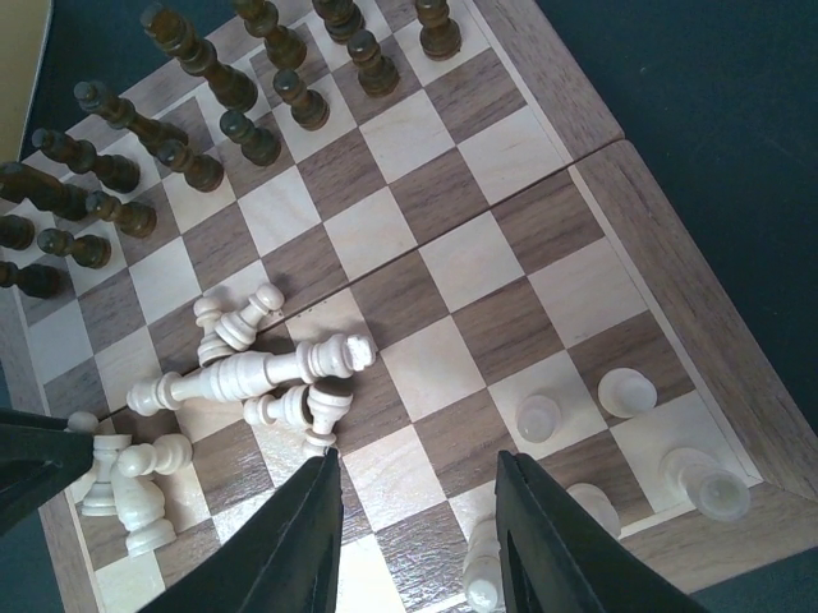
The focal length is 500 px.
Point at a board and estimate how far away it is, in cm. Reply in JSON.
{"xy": [432, 224], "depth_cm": 19.1}
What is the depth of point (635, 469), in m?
0.163
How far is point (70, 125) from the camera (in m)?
0.280
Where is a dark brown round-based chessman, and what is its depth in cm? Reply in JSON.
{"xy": [308, 105], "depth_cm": 20.0}
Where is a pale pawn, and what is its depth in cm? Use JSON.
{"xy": [237, 328], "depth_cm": 19.0}
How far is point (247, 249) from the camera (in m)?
0.211
